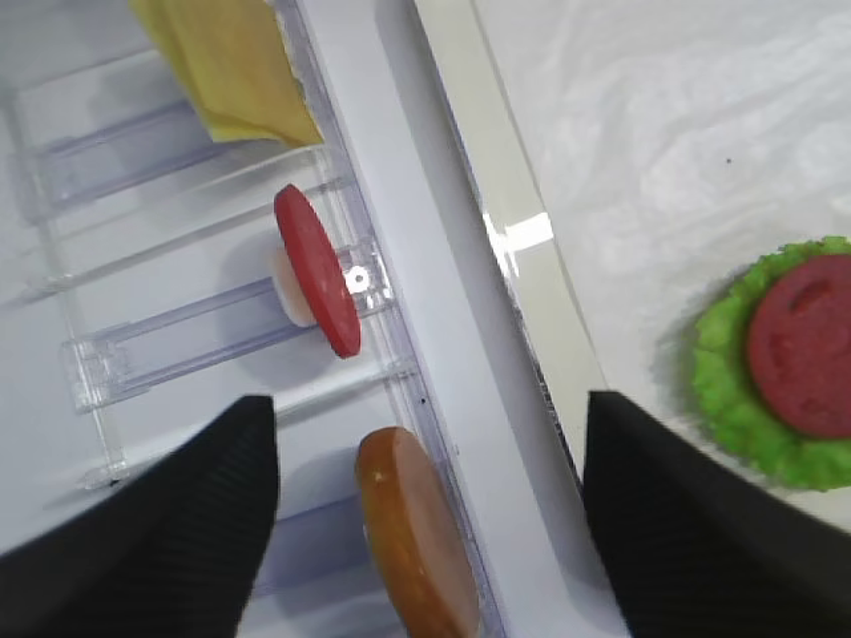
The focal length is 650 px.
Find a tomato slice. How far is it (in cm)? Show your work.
Position in the image: (799, 332)
Endpoints: (799, 267), (799, 429)
Span in the image = 429 - 267 = 162 px
Physical span: about 7.4 cm
Depth = focal length * physical span / span in the image = 650 * 7.4 / 162 = 29.7 cm
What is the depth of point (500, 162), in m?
0.343
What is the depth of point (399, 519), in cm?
24.5
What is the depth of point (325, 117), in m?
0.355
